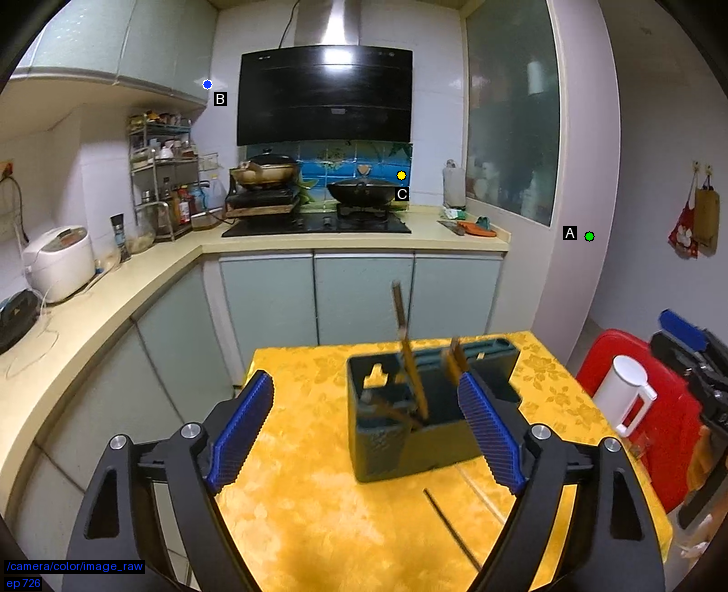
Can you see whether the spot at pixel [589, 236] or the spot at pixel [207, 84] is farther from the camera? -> That would be the spot at pixel [207, 84].
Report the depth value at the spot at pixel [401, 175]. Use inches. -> The spot at pixel [401, 175] sits about 54.0 inches away.
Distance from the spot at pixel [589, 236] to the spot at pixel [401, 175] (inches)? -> Estimated: 38.6 inches.
